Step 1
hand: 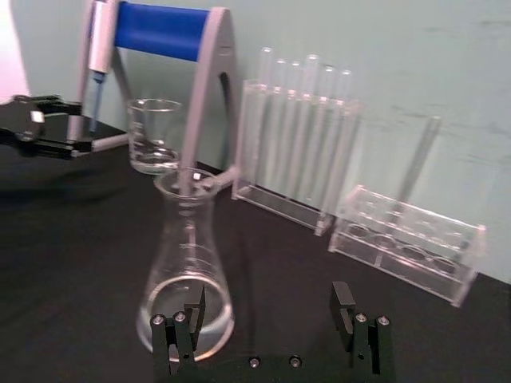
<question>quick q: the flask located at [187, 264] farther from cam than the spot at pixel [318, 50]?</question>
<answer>No</answer>
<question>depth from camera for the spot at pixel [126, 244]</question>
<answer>38.6 cm</answer>
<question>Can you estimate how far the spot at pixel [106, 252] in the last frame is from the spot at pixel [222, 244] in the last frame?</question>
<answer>13.8 cm</answer>
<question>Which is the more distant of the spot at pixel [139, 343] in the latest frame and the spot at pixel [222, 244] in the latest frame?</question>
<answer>The spot at pixel [222, 244] in the latest frame</answer>
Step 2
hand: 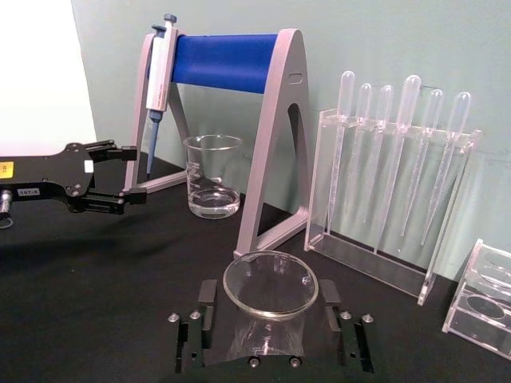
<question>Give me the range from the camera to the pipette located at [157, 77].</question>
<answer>46.0 cm</answer>
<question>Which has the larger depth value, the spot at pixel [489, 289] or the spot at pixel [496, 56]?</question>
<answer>The spot at pixel [489, 289]</answer>
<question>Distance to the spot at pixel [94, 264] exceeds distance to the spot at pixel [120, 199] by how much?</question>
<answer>6.7 cm</answer>
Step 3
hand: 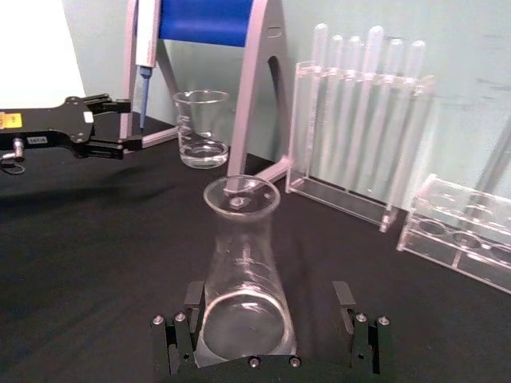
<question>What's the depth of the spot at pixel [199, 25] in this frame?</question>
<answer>44.1 cm</answer>
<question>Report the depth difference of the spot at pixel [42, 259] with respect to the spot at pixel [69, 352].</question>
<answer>9.4 cm</answer>
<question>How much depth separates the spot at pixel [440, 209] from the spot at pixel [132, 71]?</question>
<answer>15.0 cm</answer>
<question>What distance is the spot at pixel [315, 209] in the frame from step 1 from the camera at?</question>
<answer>51.7 cm</answer>
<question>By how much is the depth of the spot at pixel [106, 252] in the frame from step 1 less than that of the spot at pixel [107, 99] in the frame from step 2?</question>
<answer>52.6 cm</answer>
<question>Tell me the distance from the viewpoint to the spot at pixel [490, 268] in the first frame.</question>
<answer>40.3 cm</answer>
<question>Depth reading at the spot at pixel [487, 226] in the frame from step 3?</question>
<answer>36.7 cm</answer>
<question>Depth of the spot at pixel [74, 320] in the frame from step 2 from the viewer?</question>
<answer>30.9 cm</answer>
